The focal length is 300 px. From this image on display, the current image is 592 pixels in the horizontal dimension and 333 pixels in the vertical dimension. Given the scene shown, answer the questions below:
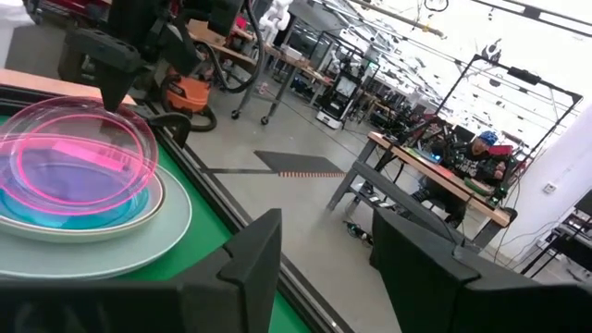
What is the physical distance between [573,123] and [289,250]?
13.343 feet

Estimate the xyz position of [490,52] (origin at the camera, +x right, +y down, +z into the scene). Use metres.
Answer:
(2.638, -1.578, 4.057)

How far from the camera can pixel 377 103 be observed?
17.650 ft

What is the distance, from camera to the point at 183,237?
40.8cm

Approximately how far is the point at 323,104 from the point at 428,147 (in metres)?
3.52

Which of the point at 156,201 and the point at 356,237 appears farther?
the point at 356,237

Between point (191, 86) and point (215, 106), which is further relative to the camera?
point (215, 106)

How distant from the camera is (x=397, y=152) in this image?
2.37 m

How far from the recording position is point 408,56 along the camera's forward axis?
498.0 cm

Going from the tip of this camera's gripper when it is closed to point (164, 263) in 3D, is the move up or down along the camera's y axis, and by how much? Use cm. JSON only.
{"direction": "down", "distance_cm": 9.5}

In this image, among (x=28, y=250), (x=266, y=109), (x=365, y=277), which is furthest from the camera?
(x=266, y=109)

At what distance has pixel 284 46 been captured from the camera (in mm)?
3563

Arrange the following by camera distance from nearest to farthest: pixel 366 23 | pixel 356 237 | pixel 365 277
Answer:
1. pixel 365 277
2. pixel 356 237
3. pixel 366 23

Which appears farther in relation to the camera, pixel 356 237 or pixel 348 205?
pixel 348 205

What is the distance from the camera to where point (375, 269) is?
2.24 meters

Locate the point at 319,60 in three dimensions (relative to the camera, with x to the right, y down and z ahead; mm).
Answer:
(416, -1989, 5553)

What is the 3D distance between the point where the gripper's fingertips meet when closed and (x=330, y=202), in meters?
2.73

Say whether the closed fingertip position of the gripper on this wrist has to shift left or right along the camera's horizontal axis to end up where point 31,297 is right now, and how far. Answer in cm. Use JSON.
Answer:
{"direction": "left", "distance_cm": 4.2}

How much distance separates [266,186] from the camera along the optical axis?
2528 millimetres

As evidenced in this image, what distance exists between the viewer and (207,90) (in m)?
3.02

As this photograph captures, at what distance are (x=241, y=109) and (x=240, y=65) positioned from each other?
1.689 feet

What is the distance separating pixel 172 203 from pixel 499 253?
4.41 metres

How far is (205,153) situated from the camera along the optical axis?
2.50 metres

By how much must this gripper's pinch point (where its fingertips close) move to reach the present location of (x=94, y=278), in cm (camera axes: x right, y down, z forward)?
(-20.2, 8.6, 17.3)

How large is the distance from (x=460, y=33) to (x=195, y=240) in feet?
17.21

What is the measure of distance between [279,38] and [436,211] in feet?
8.71

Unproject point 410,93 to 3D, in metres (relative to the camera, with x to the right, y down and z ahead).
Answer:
(1.895, -1.242, 5.017)
